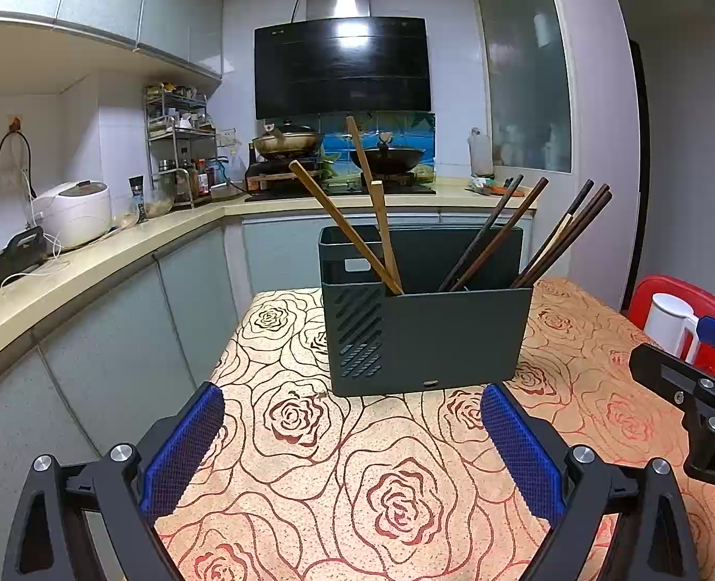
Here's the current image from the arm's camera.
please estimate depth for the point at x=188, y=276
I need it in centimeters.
89.0 cm.
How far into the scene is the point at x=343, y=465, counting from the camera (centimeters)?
24.4 cm.
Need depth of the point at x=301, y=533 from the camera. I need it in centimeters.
18.1 cm.
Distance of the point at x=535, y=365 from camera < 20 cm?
No.
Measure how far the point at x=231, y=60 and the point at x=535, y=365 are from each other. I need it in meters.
1.885 m.
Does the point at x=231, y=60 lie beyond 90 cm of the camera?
Yes.
